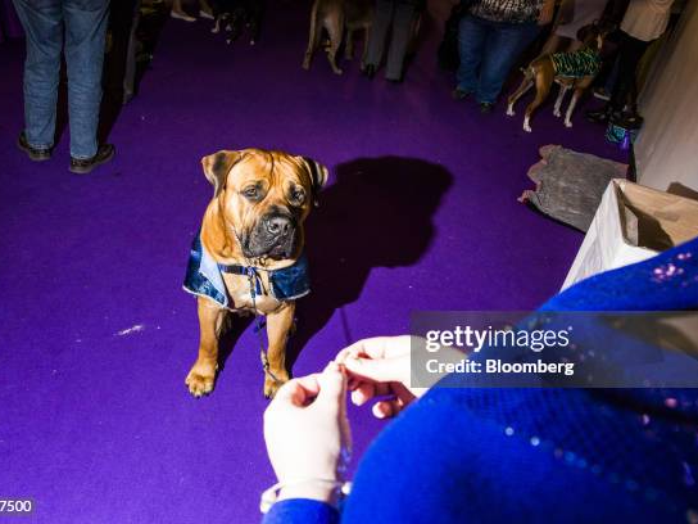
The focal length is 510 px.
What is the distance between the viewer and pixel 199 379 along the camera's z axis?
2380mm

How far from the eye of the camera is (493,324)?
2.95 m

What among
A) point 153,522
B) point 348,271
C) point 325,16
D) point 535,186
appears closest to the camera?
point 153,522

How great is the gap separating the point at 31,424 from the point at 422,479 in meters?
2.22

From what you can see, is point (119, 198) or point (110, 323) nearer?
point (110, 323)

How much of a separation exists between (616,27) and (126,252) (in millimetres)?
5675

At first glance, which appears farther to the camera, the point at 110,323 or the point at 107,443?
the point at 110,323

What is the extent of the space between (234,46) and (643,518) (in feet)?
20.6

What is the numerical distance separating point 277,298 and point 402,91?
4278 millimetres

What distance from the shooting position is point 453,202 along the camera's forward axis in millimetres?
4098

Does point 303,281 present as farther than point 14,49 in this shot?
No

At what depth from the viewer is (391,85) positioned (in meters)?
5.82

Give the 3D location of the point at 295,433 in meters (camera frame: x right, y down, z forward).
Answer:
(-0.10, 0.31, 0.92)

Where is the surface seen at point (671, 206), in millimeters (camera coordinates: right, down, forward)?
(1657, -287, 2657)

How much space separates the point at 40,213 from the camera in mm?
3181

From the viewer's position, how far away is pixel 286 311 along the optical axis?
2.19 meters

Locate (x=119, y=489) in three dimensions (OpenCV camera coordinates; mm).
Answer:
(-912, 907, 2019)

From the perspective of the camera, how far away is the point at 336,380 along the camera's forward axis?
103 centimetres

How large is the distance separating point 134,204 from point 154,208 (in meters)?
0.14

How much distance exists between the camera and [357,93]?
216 inches

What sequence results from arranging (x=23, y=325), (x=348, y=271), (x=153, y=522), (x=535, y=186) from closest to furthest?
(x=153, y=522) → (x=23, y=325) → (x=348, y=271) → (x=535, y=186)

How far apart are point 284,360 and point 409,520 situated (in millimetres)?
1973

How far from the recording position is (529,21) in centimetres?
508
